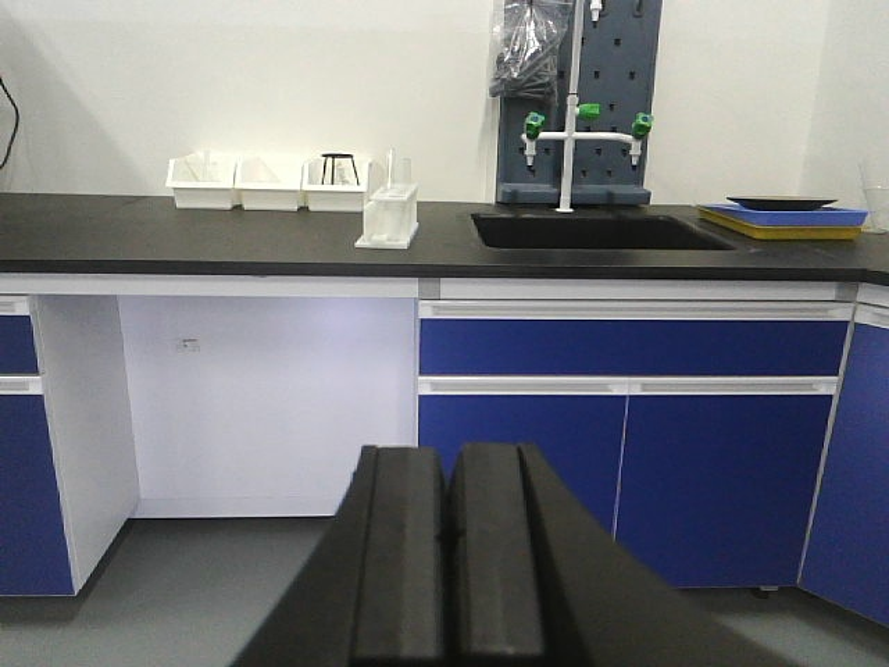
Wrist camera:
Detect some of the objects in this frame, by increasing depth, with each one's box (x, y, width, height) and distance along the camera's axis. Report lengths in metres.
- blue cabinet: [418, 395, 207, 136], 1.289 m
- blue cabinet: [801, 311, 88, 313], 1.296 m
- blue cabinet: [0, 395, 74, 200], 1.327 m
- blue cabinet: [617, 395, 215, 191], 1.332 m
- blue tray: [701, 204, 167, 23], 1.411 m
- yellow tray: [697, 206, 164, 34], 1.430 m
- black shallow bowl: [726, 196, 110, 15], 1.460 m
- white plastic container: [303, 157, 76, 56], 1.659 m
- black sink: [472, 213, 261, 37], 1.706 m
- clear plastic bag: [489, 0, 85, 99], 1.722 m
- white plastic container: [165, 151, 74, 59], 1.726 m
- gray drying rack: [496, 0, 165, 204], 1.770 m
- white plastic container: [235, 154, 68, 57], 1.858 m

